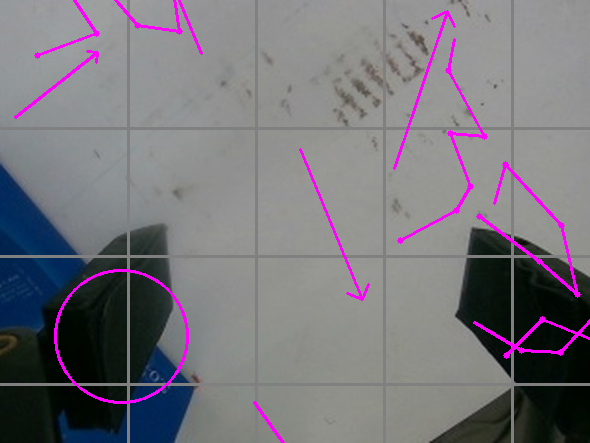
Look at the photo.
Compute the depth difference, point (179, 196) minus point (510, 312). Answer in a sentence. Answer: Point (179, 196) sits 17.8 centimeters further back.
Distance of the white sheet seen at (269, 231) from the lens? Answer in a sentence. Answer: The white sheet seen at (269, 231) sits about 26.8 centimeters away.
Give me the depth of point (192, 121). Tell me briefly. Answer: Roughly 25.3 centimeters.
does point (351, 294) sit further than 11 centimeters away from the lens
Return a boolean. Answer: True
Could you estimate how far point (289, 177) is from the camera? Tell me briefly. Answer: Close to 26.3 centimeters.
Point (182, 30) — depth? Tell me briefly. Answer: Roughly 24.4 centimeters.
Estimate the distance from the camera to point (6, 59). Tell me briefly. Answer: Estimated at 24.1 centimeters.
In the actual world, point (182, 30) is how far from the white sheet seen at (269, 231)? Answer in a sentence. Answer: It's about 13.8 centimeters.
